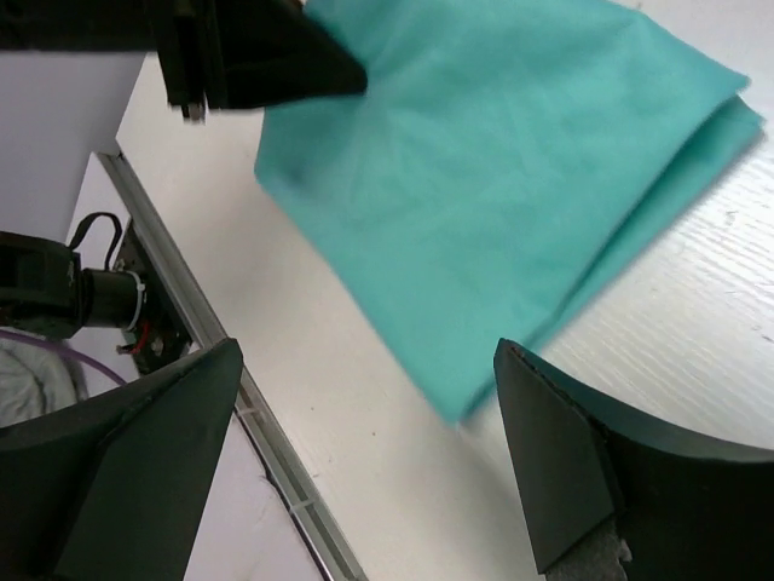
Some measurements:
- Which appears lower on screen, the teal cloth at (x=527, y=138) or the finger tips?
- the finger tips
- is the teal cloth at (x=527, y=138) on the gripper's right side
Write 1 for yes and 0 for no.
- 1
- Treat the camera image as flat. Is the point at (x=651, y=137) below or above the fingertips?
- above
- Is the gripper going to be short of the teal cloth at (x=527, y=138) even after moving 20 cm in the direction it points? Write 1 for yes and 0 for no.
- 0
